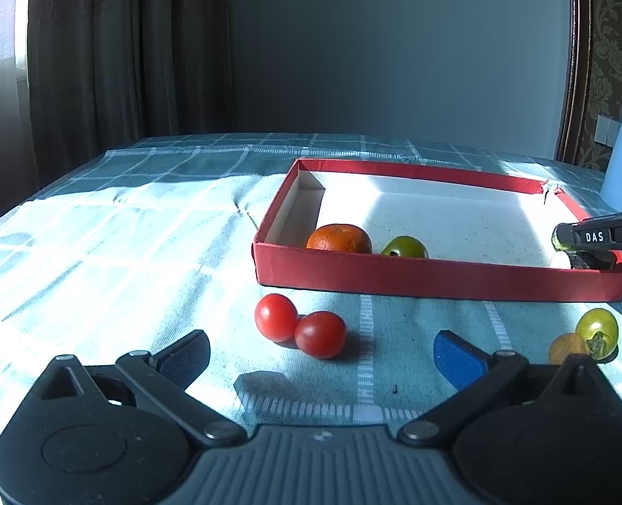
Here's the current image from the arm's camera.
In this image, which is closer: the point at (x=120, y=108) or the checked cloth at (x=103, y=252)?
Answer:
The checked cloth at (x=103, y=252)
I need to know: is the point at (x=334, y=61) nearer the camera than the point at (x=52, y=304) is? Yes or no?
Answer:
No
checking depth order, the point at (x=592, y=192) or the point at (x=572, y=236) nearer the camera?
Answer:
The point at (x=572, y=236)
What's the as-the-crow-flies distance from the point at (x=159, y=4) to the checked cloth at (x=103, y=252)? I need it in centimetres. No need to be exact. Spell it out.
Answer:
Ninety-four centimetres
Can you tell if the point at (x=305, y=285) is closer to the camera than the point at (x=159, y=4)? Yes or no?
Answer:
Yes
